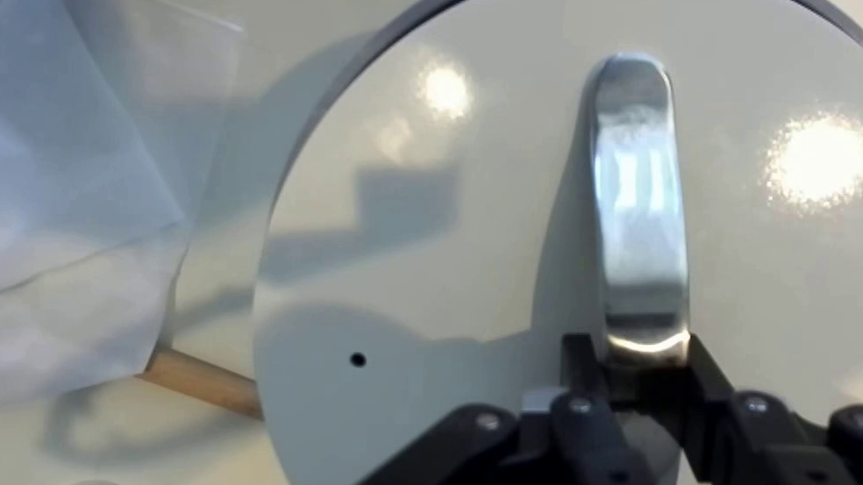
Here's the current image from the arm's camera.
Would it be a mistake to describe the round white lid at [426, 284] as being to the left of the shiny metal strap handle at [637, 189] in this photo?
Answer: no
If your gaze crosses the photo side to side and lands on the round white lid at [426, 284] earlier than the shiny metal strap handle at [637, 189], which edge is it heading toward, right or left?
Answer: right
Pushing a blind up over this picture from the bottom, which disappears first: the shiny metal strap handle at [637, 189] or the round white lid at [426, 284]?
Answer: the round white lid
